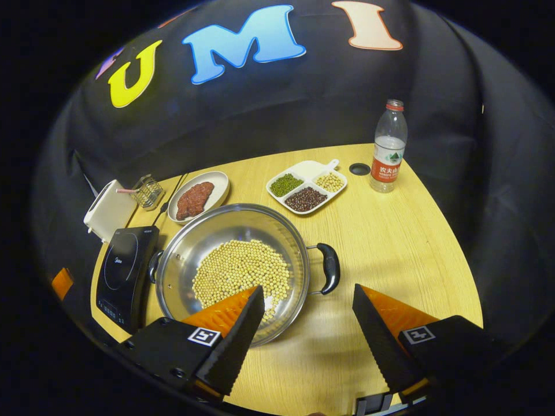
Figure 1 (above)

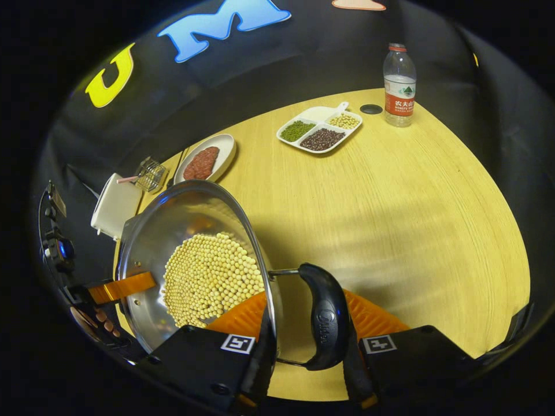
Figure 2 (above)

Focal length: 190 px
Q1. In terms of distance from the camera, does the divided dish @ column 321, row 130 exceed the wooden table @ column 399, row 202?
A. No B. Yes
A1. B

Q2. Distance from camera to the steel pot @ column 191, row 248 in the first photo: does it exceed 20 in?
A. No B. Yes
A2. A

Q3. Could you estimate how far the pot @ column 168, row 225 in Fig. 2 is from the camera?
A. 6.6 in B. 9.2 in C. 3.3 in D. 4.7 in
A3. B

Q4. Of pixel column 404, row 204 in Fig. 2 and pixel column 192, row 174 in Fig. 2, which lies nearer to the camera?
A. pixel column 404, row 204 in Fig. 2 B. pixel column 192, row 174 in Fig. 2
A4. A

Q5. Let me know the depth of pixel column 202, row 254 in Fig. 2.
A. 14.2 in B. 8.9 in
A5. B

